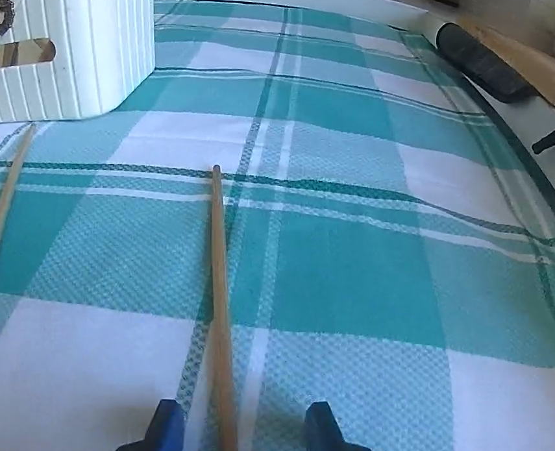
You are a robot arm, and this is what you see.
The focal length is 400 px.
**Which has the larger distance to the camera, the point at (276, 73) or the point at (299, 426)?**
point at (276, 73)

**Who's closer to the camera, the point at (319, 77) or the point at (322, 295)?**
point at (322, 295)

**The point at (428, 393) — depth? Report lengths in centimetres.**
13.2

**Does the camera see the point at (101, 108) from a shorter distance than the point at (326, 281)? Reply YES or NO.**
NO

